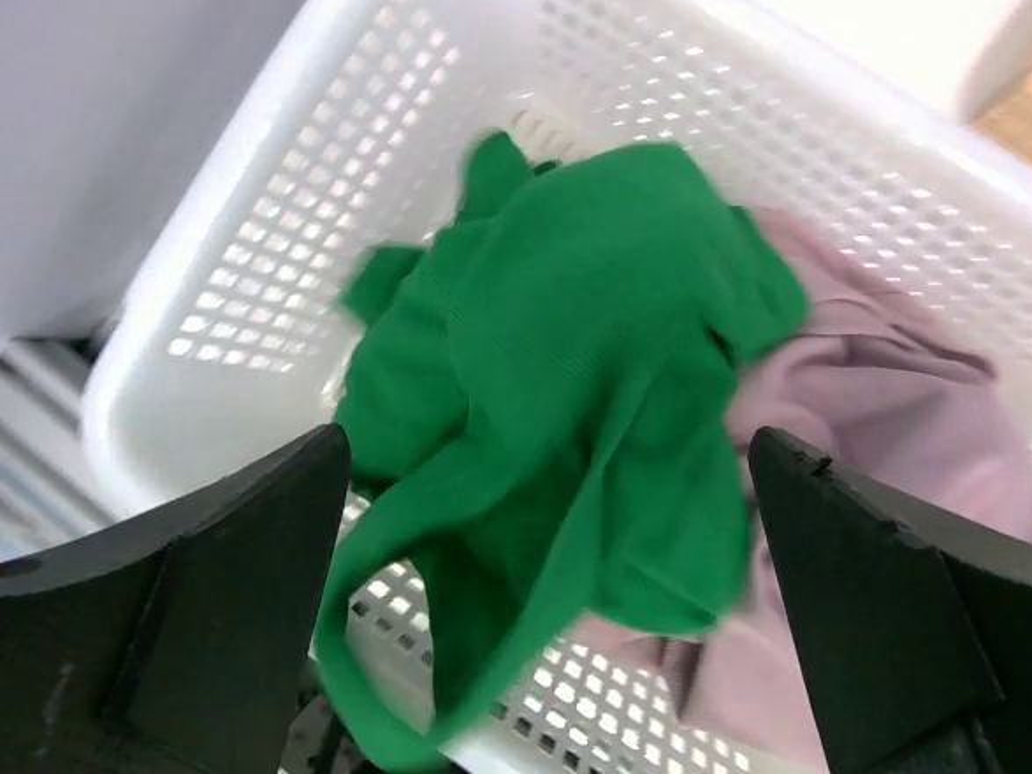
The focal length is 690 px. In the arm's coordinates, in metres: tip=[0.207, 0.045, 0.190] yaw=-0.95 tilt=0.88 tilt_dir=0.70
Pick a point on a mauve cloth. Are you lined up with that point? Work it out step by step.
Mauve cloth: at (872, 386)
Going straight down, the gripper lands at: (578, 423)
Gap right in the image ~ 0.104 m
Gap up in the image ~ 0.013 m
Image right, in the arm's axes = (cos(yaw), sin(yaw)) = (cos(-0.95), sin(-0.95)) = (0.582, -0.813)
Image up, in the arm's axes = (-sin(yaw), cos(yaw)) = (0.813, 0.582)
Move = gap right * image right + gap up * image up = 0.104 * (0.582, -0.813) + 0.013 * (0.813, 0.582) = (0.071, -0.077) m
Target = tip + move = (0.207, 0.045) + (0.071, -0.077) = (0.278, -0.032) m
Length of the move = sqrt(0.071**2 + (-0.077)**2) = 0.105 m
Lined up (within 0.02 m)? 0.105 >= 0.02, so no
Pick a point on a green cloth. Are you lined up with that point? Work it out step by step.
Green cloth: at (540, 382)
Going straight down, the gripper lands at: (578, 423)
Gap right in the image ~ -0.012 m
Gap up in the image ~ 0.013 m
Image right, in the arm's axes = (cos(yaw), sin(yaw)) = (cos(-0.95), sin(-0.95)) = (0.582, -0.813)
Image up, in the arm's axes = (-sin(yaw), cos(yaw)) = (0.813, 0.582)
Move = gap right * image right + gap up * image up = -0.012 * (0.582, -0.813) + 0.013 * (0.813, 0.582) = (0.004, 0.017) m
Target = tip + move = (0.207, 0.045) + (0.004, 0.017) = (0.211, 0.062) m
Length of the move = sqrt(0.004**2 + 0.017**2) = 0.017 m
Lined up (within 0.02 m)? 0.017 < 0.02, so yes
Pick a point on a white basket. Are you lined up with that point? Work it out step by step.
White basket: at (581, 39)
Going straight down, the gripper lands at: (578, 423)
Gap right in the image ~ -0.006 m
Gap up in the image ~ 0.150 m
Image right, in the arm's axes = (cos(yaw), sin(yaw)) = (cos(-0.95), sin(-0.95)) = (0.582, -0.813)
Image up, in the arm's axes = (-sin(yaw), cos(yaw)) = (0.813, 0.582)
Move = gap right * image right + gap up * image up = -0.006 * (0.582, -0.813) + 0.150 * (0.813, 0.582) = (0.118, 0.092) m
Target = tip + move = (0.207, 0.045) + (0.118, 0.092) = (0.325, 0.137) m
Length of the move = sqrt(0.118**2 + 0.092**2) = 0.150 m
Lined up (within 0.02 m)? 0.150 >= 0.02, so no
